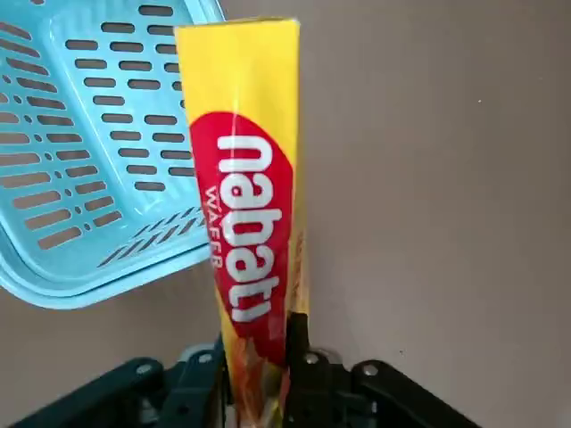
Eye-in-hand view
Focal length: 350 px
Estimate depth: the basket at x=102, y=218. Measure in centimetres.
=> Somewhere near 37.4 cm.
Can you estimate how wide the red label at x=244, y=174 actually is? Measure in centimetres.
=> About 2.1 cm, judging by the image.
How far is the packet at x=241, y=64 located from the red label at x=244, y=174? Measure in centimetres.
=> Best guess: 2.5 cm.
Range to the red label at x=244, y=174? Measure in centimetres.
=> Roughly 8.4 cm from the viewpoint.
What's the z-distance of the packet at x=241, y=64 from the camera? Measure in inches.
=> Its depth is about 3.0 in.
